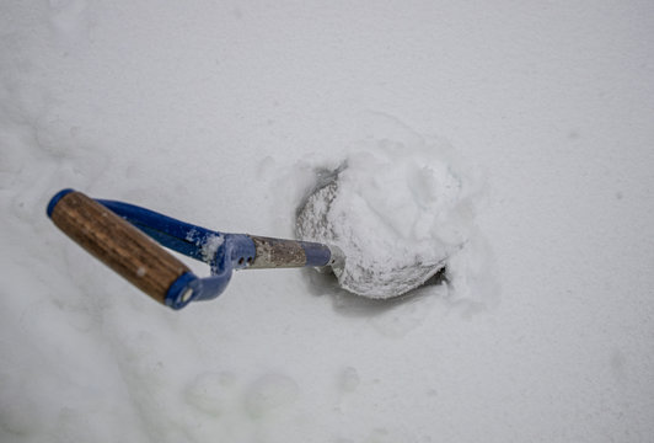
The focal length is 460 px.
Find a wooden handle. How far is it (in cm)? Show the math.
Pixel: (117, 244)
Edge pixels: (53, 199), (172, 283)
Size in pixels = √((172 − 53)² + (283 − 199)²) = 146 px
True size ≈ 10.0 cm
Distance = focal length × true size ÷ size in pixels = 460 × 10.0 ÷ 146 = 31.5 cm
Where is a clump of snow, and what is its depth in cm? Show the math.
Pixel: (393, 213)
Edge pixels: (301, 238), (471, 170)
Size in pixels = √((471 − 301)² + (238 − 170)²) = 183 px
True size ≈ 27.1 cm
Distance = focal length × true size ÷ size in pixels = 460 × 27.1 ÷ 183 = 68.1 cm
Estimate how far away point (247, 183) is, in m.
0.64
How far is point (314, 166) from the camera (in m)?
0.67
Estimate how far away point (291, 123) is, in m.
0.65
